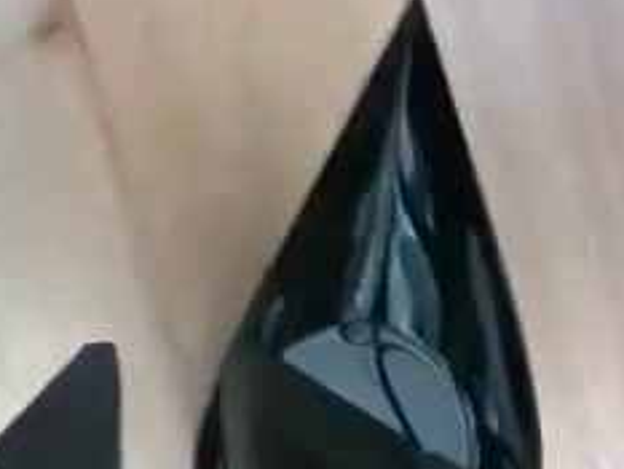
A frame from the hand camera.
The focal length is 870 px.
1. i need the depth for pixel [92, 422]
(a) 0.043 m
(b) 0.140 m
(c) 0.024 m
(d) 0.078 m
d
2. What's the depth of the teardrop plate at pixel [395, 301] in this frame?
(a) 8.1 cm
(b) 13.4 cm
b
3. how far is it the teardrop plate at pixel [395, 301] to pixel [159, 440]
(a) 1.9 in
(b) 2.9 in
a
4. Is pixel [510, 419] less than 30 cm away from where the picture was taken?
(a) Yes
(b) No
a
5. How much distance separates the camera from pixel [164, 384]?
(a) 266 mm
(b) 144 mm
b
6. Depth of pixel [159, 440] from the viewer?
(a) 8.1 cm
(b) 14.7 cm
b
